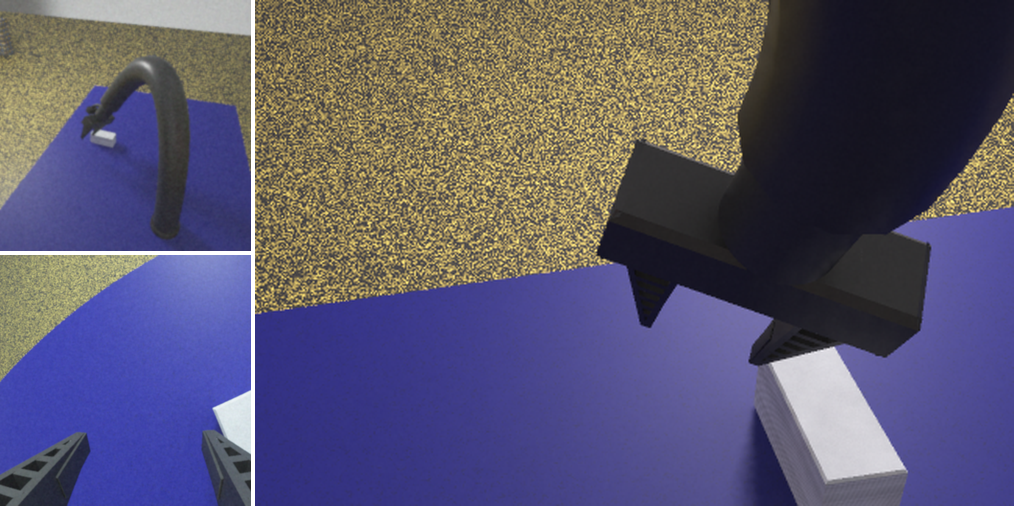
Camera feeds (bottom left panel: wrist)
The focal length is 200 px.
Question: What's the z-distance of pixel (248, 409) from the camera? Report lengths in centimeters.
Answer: 8.6 centimeters

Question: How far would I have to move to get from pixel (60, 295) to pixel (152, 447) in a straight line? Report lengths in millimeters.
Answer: 1360 millimeters

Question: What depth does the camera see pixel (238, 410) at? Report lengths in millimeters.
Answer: 89 millimeters

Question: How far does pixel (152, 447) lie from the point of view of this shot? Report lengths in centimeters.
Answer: 15.2 centimeters

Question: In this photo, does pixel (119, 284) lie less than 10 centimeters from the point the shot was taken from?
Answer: No

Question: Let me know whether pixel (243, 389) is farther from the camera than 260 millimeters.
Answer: No

